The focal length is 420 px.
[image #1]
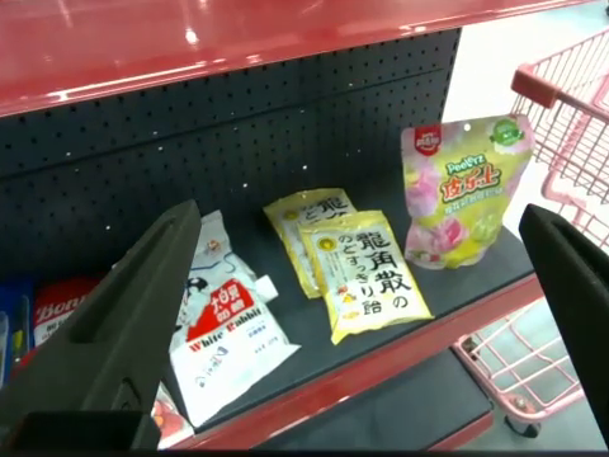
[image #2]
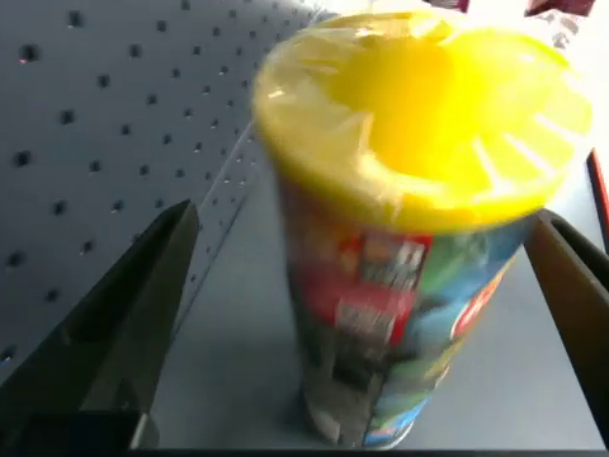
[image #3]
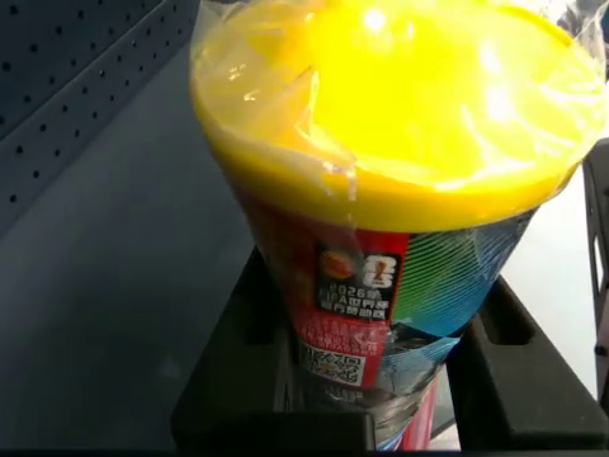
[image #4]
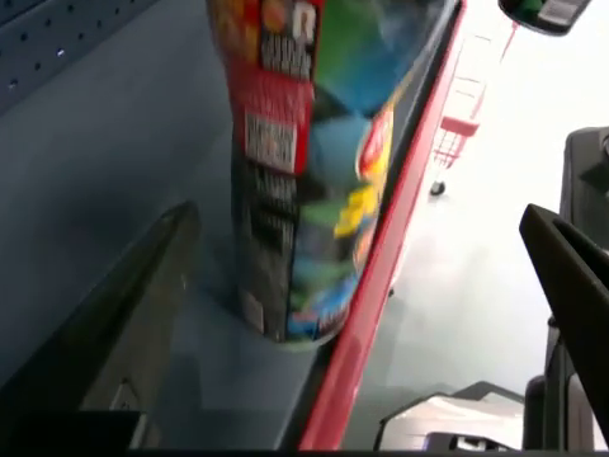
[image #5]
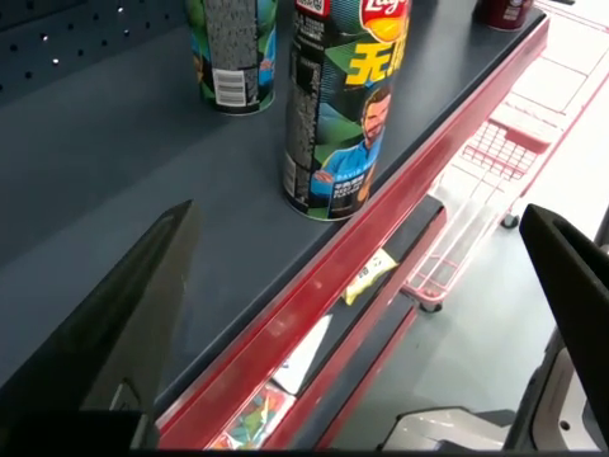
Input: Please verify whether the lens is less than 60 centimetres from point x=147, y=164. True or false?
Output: True.
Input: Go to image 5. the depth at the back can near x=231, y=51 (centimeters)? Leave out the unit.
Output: 32.2
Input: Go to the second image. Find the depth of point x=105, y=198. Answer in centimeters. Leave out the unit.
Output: 19.6
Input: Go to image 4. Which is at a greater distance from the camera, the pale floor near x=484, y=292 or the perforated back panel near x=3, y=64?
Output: pale floor
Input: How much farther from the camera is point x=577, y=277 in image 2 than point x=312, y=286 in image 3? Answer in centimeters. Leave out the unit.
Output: 3.0
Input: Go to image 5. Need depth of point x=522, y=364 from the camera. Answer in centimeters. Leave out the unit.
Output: 120.7
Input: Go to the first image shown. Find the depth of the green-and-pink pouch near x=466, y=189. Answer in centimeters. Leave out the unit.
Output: 50.2
